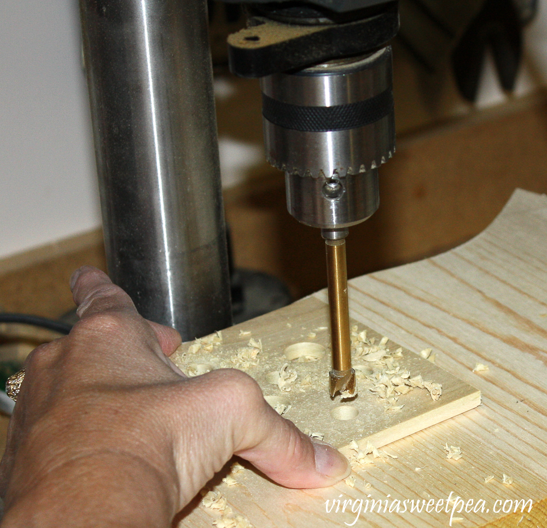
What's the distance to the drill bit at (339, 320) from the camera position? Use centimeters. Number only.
45.3
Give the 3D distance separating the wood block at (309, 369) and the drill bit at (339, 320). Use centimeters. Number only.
6.1
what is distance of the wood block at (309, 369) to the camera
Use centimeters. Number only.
50.8
